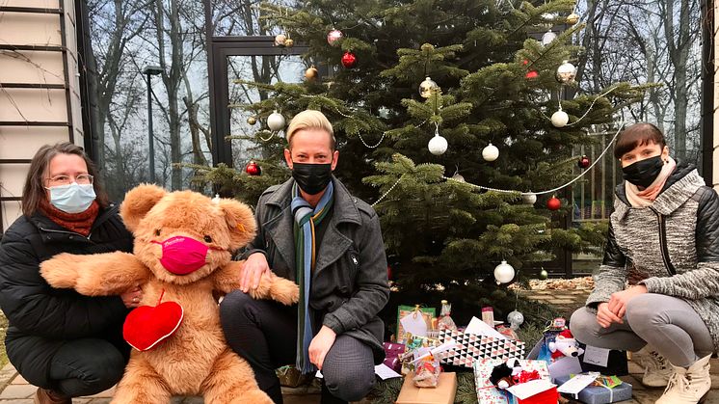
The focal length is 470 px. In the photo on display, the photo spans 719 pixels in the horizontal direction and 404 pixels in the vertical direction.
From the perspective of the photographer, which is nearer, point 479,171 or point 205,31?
point 479,171

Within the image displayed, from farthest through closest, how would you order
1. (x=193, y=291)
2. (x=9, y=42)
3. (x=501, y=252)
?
(x=9, y=42) → (x=501, y=252) → (x=193, y=291)

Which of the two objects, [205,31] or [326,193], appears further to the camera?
[205,31]

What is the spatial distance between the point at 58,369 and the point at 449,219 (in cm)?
215

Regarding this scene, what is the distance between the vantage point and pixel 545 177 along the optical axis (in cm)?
318

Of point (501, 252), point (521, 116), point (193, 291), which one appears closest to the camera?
point (193, 291)

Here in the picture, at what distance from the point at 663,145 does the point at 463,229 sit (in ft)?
3.98

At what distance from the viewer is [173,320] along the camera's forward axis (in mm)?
1903

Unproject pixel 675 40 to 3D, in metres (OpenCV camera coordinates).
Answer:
(3.45, -1.76, 5.09)

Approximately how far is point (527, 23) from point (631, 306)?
1903 mm

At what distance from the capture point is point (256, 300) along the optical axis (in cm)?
204

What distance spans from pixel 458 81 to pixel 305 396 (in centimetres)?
234

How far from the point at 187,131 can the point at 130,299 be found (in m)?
3.48

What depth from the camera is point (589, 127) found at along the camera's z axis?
3.42 m

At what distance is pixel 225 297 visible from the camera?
80.9 inches

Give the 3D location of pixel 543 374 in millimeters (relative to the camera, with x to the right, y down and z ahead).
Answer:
(918, 863, 2330)

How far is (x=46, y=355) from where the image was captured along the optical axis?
2049 mm

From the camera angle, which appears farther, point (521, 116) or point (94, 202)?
point (521, 116)

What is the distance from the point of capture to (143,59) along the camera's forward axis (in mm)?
5168

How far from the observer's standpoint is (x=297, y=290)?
2.04m

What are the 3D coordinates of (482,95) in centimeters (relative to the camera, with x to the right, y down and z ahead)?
(78, -68, 297)

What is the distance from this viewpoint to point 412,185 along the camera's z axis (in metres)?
2.46

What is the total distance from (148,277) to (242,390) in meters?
0.66
